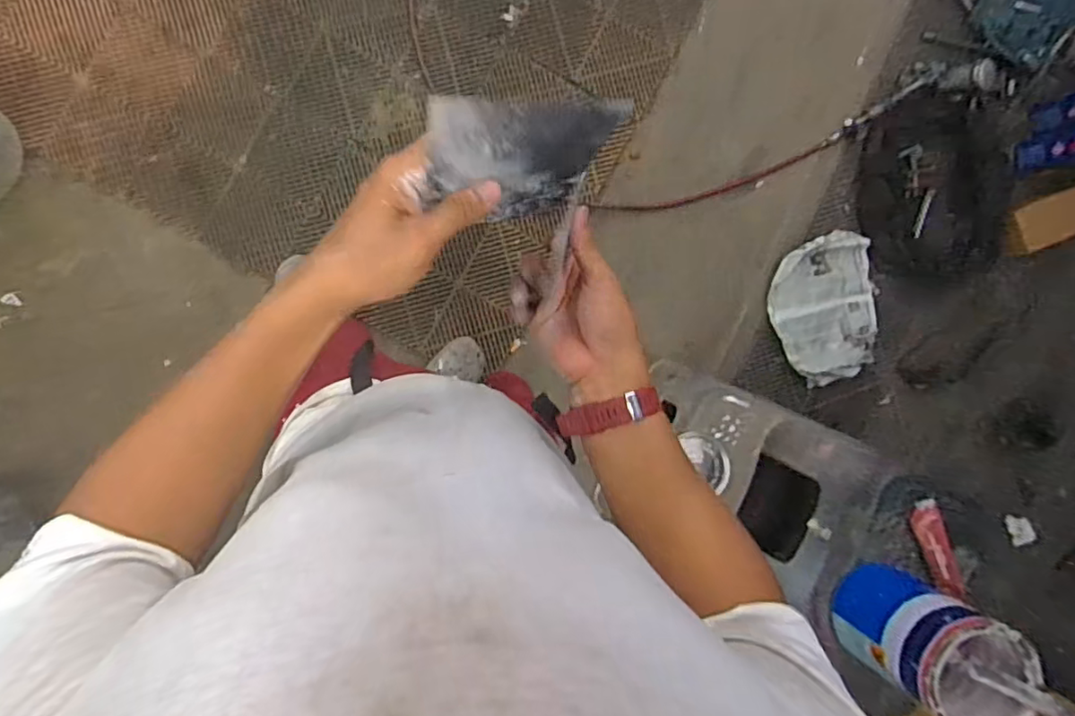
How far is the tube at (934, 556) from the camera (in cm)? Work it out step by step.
Edges: (920, 500), (953, 597)
True size: about 17.2 cm
Size in the image = sqrt((953 - 920)^2 + (597 - 500)^2) = 102 px
Focal length: about 600 px
Depth = focal length * true size / size in the image = 600 * 17.2 / 102 = 101.2 cm
